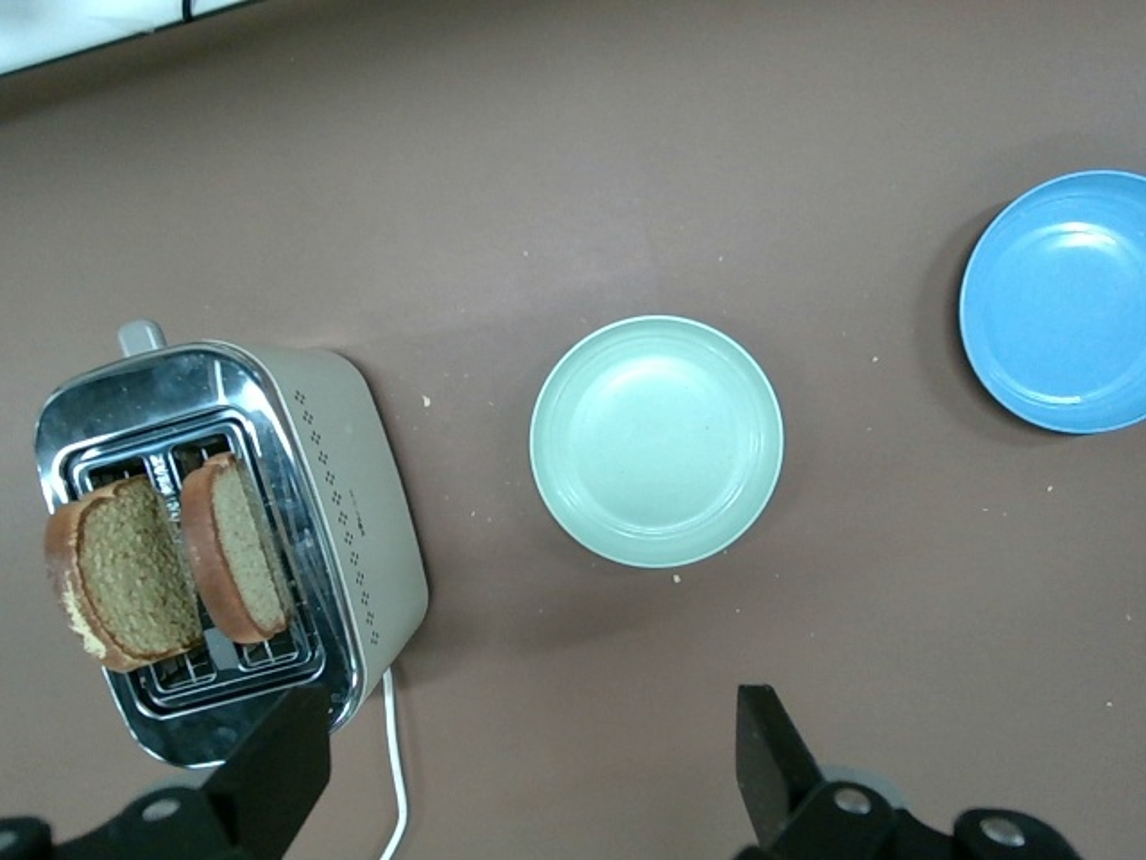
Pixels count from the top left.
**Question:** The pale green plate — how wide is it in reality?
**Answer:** Approx. 20.1 centimeters.

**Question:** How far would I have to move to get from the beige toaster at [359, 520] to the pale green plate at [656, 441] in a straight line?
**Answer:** Approx. 23.9 centimeters.

